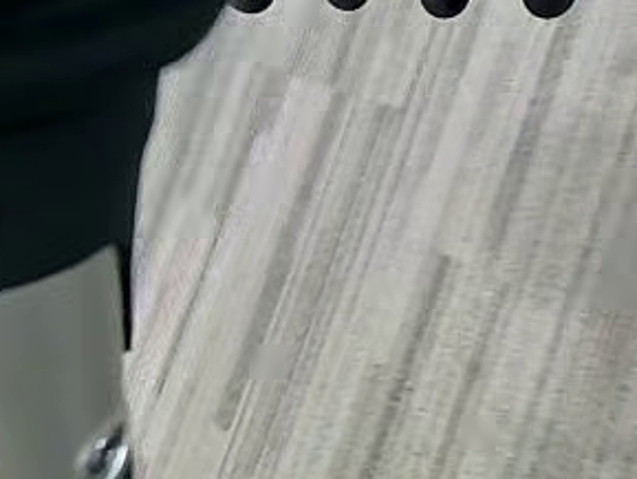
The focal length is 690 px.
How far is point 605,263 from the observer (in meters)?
0.617

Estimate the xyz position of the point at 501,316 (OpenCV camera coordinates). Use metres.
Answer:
(0.179, 0.075, 0.678)

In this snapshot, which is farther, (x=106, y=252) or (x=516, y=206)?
(x=516, y=206)

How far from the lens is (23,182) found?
6.6cm

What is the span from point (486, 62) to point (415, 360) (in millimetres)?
321

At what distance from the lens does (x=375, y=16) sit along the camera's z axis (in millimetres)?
804

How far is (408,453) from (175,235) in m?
0.444

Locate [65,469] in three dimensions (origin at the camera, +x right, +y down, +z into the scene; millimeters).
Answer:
(-28, 25, 85)

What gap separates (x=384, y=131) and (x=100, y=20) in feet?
2.407

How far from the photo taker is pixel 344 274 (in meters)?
0.800

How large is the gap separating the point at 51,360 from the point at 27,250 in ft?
0.047

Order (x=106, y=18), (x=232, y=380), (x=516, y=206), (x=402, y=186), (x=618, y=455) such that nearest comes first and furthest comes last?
1. (x=106, y=18)
2. (x=618, y=455)
3. (x=516, y=206)
4. (x=402, y=186)
5. (x=232, y=380)

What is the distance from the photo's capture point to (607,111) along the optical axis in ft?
2.047

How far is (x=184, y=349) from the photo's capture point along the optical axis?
95.2cm

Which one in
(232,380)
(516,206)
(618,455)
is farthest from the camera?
(232,380)

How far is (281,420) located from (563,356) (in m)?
0.350

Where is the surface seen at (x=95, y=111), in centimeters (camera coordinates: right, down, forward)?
(-2.1, -1.2, 6.7)

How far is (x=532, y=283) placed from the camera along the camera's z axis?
65.9 centimetres

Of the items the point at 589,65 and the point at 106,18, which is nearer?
the point at 106,18

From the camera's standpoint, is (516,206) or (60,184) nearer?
(60,184)

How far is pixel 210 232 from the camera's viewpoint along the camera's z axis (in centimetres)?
94.4

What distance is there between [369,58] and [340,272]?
0.253 m

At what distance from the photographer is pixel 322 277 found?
2.694 ft
